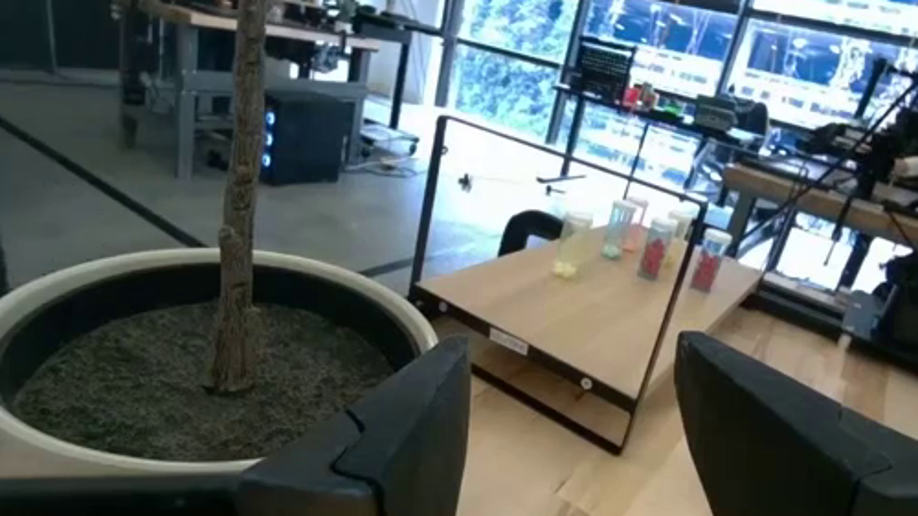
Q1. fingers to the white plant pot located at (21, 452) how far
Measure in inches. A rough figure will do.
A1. 5 inches from the fingertips.

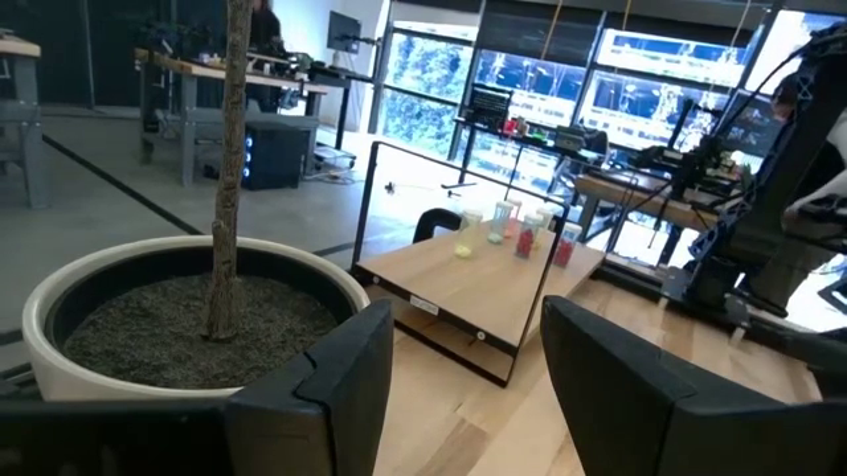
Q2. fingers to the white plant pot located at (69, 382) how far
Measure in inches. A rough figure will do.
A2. 5 inches from the fingertips.

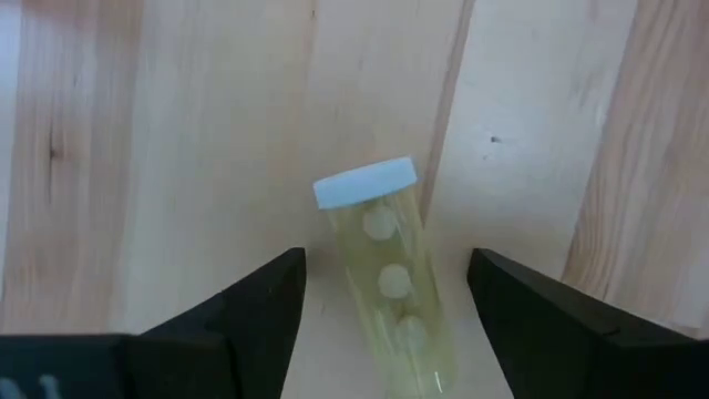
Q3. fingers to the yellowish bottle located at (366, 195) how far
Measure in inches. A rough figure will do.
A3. 1 inch from the fingertips.

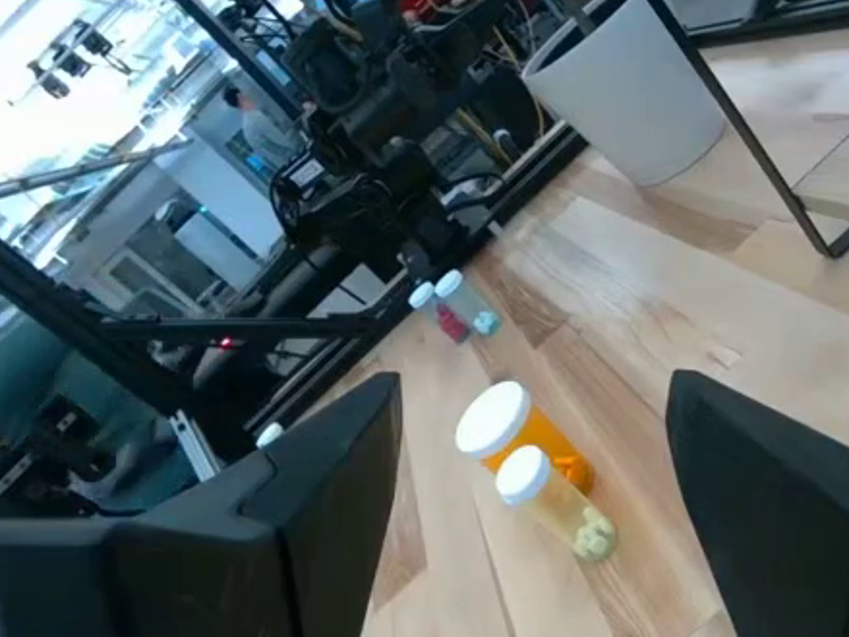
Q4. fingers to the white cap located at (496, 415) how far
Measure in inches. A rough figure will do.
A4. 8 inches from the fingertips.

